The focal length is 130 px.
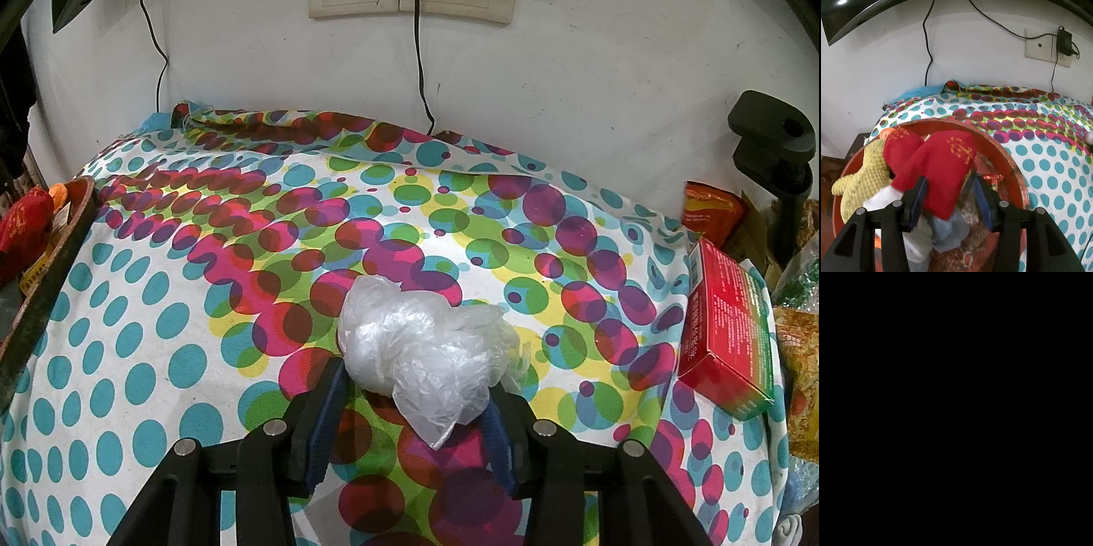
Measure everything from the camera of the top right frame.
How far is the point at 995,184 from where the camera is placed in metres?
0.162

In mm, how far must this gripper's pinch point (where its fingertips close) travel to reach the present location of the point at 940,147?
33

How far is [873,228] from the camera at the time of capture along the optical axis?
54mm

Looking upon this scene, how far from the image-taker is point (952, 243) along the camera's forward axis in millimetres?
99

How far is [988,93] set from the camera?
0.350m

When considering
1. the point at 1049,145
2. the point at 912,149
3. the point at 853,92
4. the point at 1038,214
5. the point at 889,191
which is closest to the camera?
the point at 1038,214

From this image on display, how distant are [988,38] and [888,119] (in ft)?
1.079

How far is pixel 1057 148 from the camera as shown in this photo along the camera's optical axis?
7.99 inches

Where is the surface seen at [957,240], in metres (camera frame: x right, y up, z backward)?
(0.002, -0.108, -0.101)

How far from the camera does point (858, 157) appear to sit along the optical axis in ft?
0.683

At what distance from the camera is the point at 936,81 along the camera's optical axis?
1.171ft

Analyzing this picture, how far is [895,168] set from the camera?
0.137 m

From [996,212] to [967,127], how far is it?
0.529 ft

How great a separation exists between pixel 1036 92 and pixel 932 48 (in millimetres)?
314

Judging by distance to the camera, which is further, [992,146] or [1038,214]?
[992,146]

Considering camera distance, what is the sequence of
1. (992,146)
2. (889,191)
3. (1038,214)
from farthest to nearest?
(992,146) > (889,191) > (1038,214)

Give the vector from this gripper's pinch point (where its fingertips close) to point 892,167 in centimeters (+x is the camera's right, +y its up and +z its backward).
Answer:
(-7.2, 0.5, -1.4)

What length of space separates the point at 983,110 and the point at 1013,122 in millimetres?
76

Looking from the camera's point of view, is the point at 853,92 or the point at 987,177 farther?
the point at 853,92

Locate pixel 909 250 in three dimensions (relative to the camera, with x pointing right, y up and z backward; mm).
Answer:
(-40, -99, -72)

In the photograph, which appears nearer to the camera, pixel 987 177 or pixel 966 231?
pixel 966 231

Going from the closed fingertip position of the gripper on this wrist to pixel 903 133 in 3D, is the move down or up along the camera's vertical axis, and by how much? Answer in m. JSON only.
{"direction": "up", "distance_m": 0.048}

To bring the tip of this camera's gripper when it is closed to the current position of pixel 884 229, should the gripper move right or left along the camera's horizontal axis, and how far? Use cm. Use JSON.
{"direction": "left", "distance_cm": 3.0}

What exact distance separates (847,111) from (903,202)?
25.89 inches

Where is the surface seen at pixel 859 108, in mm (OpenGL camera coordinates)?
(-428, 132, -444)

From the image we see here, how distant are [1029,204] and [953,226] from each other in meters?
0.089

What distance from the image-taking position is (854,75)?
1.063ft
